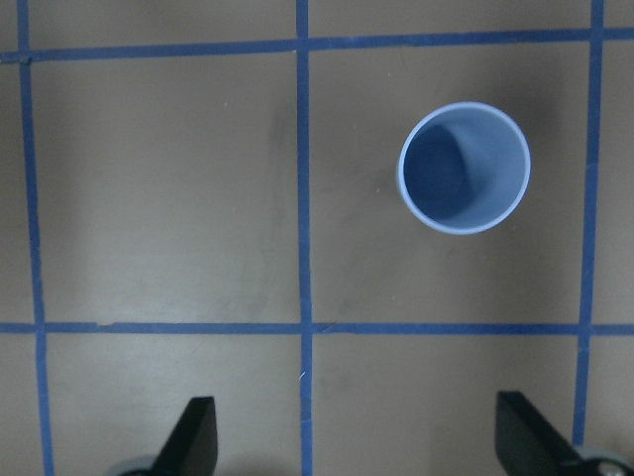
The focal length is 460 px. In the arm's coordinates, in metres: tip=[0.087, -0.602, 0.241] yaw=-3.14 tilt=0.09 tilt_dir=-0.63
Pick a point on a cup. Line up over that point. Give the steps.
Cup: pixel (463, 173)
Going straight down, the gripper lands at: (353, 293)
Gap right in the picture ≈ 0.091 m
Gap up in the picture ≈ 0.101 m
Picture right, in the arm's axes = (cos(yaw), sin(yaw)) = (cos(-3.14), sin(-3.14)) = (-1.000, -0.002)
Picture up, in the arm's axes = (-sin(yaw), cos(yaw)) = (0.002, -1.000)
Move = gap right · picture right + gap up · picture up = 0.091 · (-1.000, -0.002) + 0.101 · (0.002, -1.000) = (-0.091, -0.101) m
Goal = tip + move = (0.087, -0.602) + (-0.091, -0.101) = (-0.004, -0.703) m
Distance to move = √((-0.091)² + (-0.101)²) = 0.136 m
Lined up to begin with (within 0.02 m)? 0.136 ≥ 0.02, so no
